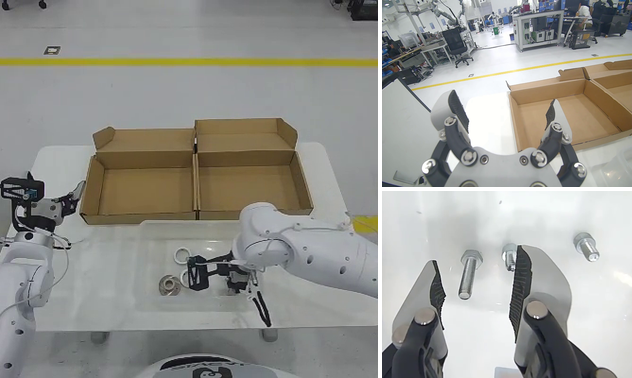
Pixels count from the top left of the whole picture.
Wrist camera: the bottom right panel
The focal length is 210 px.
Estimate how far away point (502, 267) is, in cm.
15.9
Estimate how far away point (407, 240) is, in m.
0.150
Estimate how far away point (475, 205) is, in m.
0.133
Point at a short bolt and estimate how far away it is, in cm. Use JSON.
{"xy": [508, 256], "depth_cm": 14.7}
